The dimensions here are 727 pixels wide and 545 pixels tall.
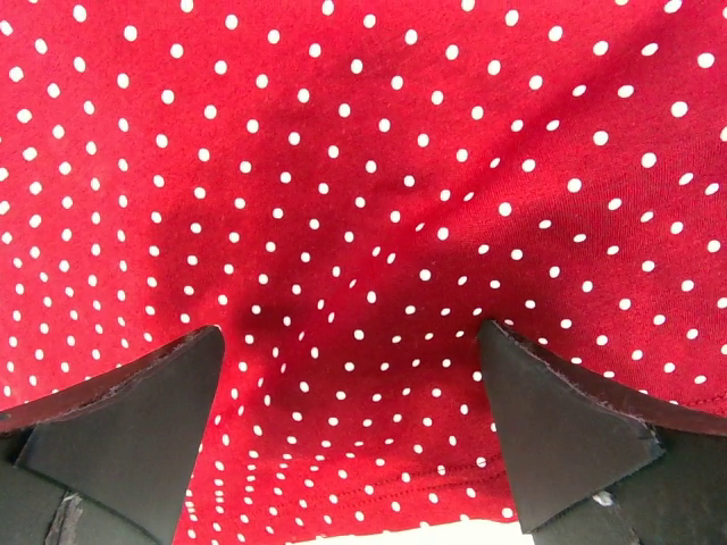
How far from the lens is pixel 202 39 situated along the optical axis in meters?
0.132

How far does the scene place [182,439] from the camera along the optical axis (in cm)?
11.6

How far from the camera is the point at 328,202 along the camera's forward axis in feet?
0.469

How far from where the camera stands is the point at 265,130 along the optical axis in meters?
0.139

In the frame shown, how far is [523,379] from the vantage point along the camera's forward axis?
0.356ft

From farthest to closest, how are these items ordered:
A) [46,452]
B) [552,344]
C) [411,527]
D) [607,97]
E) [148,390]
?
[411,527] > [552,344] > [607,97] > [148,390] > [46,452]

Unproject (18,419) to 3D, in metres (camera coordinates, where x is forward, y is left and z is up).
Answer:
(0.074, 0.058, -0.024)

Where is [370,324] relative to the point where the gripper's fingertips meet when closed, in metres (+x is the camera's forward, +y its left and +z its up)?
(-0.001, -0.007, 0.003)

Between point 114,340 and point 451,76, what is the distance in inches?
5.95

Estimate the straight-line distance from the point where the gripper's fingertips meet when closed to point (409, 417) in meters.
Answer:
0.040

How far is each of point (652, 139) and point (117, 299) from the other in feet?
0.591

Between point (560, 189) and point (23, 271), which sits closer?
point (560, 189)

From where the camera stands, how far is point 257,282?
6.11 inches

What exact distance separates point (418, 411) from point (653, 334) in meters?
0.080

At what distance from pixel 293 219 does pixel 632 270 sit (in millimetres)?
105

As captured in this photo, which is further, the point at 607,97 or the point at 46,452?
the point at 607,97

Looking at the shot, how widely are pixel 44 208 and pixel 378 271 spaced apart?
0.122 m

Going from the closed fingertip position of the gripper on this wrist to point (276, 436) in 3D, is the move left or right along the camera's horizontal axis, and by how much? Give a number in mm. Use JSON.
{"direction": "left", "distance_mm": 28}

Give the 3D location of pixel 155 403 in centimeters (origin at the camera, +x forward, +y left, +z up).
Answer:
(10.1, 4.8, -2.9)

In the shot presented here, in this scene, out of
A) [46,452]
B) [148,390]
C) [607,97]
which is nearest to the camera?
[46,452]

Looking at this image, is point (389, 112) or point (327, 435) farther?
point (327, 435)

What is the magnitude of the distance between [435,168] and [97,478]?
0.111m

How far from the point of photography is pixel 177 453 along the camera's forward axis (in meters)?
0.113

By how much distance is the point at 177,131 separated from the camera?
14.2 cm

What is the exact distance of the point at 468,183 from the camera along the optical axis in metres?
0.133

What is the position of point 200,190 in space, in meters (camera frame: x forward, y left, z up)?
(0.145, 0.054, 0.028)

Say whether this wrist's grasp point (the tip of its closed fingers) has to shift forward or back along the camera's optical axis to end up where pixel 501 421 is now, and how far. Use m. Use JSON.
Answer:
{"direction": "back", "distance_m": 0.023}
